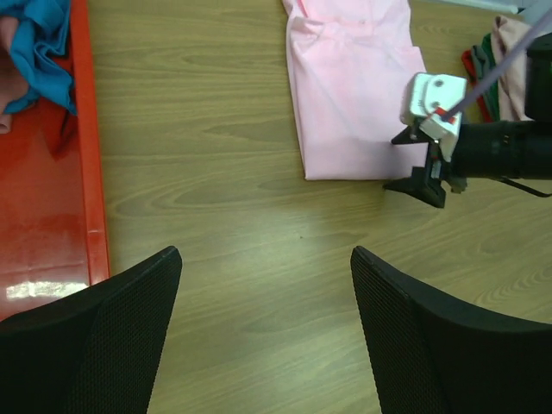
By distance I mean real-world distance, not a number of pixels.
As the crow flies, pixel 67,72 to pixel 94,394 is 291 mm.
Measured from the camera, the closer of pixel 118,363 and pixel 303,52 is pixel 118,363.
Going straight from pixel 303,52 to pixel 408,241 covers 285 mm.
Looking through the camera, pixel 28,348 is about 60 mm away.
Measured in 3D, the distance from pixel 28,348 to pixel 210,62 is 406 mm.
From the look of it, pixel 408,241 is 451 mm from the camera.
From the lens, pixel 94,394 is about 81 mm away.
